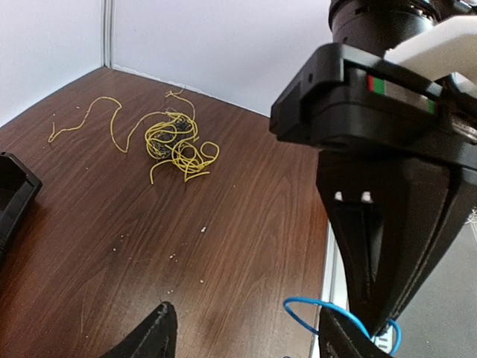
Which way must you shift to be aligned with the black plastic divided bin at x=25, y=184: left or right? Left
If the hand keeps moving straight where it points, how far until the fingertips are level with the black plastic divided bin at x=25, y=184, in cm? 17.0 cm
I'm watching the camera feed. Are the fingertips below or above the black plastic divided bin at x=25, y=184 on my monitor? Below
